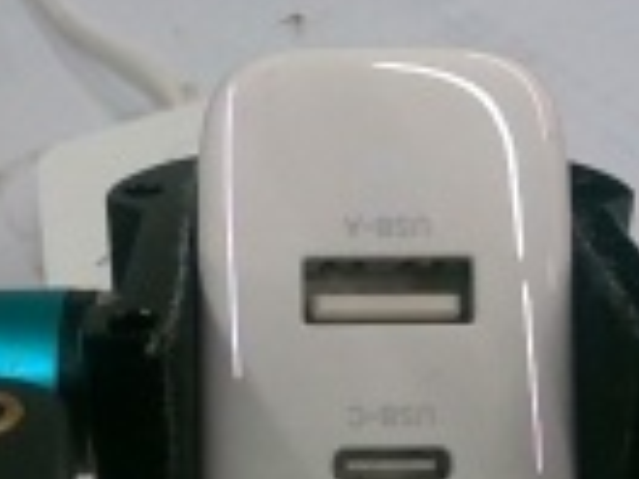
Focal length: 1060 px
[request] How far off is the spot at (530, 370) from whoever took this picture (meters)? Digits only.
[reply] 0.096
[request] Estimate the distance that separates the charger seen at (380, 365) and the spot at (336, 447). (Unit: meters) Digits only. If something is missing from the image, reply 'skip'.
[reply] 0.008
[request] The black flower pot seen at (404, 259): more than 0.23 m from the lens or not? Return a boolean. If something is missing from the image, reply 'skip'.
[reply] skip
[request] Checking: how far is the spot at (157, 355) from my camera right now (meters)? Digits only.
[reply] 0.081
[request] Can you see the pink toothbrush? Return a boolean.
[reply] False
